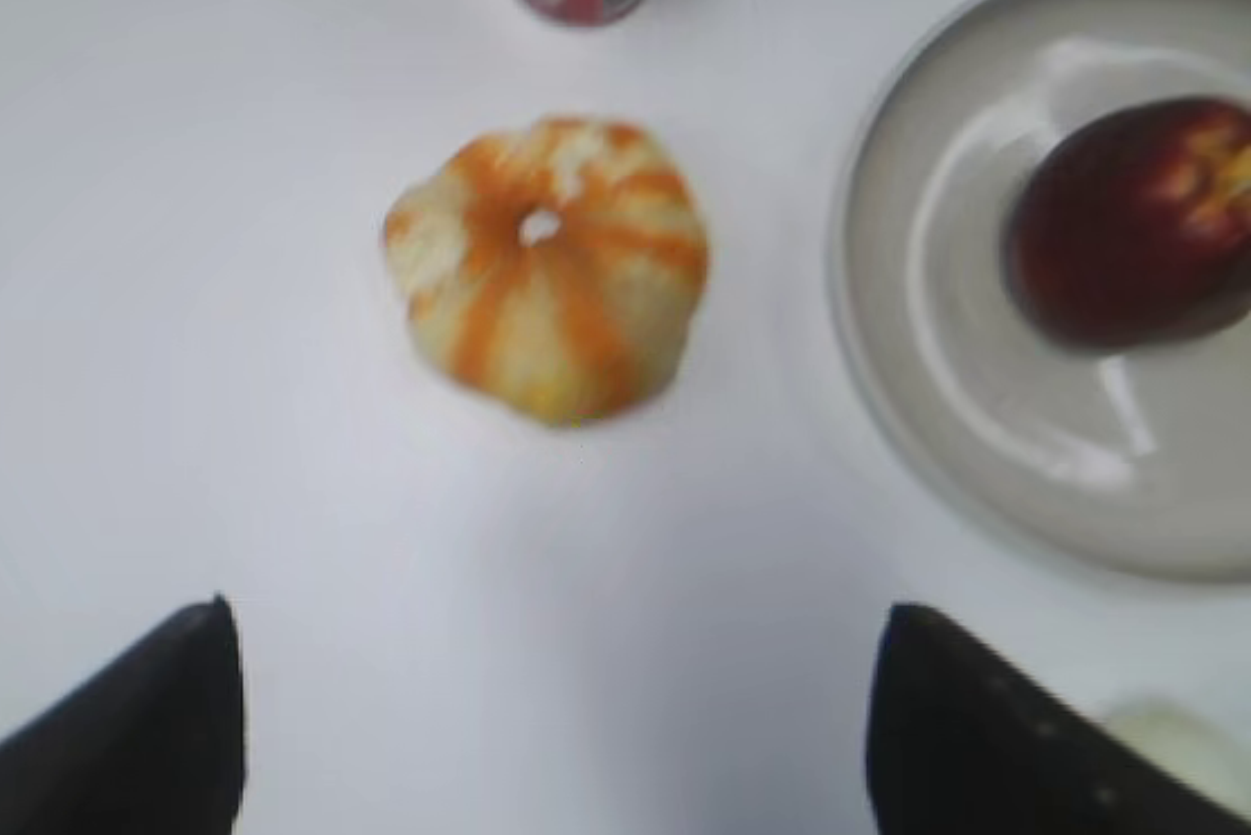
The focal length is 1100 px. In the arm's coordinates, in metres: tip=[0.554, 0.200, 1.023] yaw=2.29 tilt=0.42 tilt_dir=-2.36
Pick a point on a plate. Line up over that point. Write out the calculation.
Plate: at (1112, 455)
Where the gripper would land: (563, 535)
Error right in the picture ≈ 0.175 m
Error up in the picture ≈ 0.027 m
Picture right, in the arm's axes = (cos(yaw), sin(yaw)) = (cos(2.29), sin(2.29)) = (-0.659, 0.752)
Picture up, in the arm's axes = (-sin(yaw), cos(yaw)) = (-0.752, -0.659)
Move = error right × picture right + error up × picture up = 0.175 × (-0.659, 0.752) + 0.027 × (-0.752, -0.659) = (-0.136, 0.114) m
Target = tip + move = (0.554, 0.200) + (-0.136, 0.114) = (0.418, 0.314) m
Length of the move = √((-0.136)² + 0.114²) = 0.177 m
Lined up before the move (within 0.02 m)? 0.177 ≥ 0.02, so no
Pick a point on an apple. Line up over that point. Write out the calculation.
Apple: at (1128, 235)
Where the gripper would land: (563, 535)
Error right in the picture ≈ 0.154 m
Error up in the picture ≈ 0.087 m
Picture right, in the arm's axes = (cos(yaw), sin(yaw)) = (cos(2.29), sin(2.29)) = (-0.659, 0.752)
Picture up, in the arm's axes = (-sin(yaw), cos(yaw)) = (-0.752, -0.659)
Move = error right × picture right + error up × picture up = 0.154 × (-0.659, 0.752) + 0.087 × (-0.752, -0.659) = (-0.167, 0.058) m
Target = tip + move = (0.554, 0.200) + (-0.167, 0.058) = (0.387, 0.258) m
Length of the move = √((-0.167)² + 0.058²) = 0.177 m
Lined up before the move (within 0.02 m)? 0.177 ≥ 0.02, so no
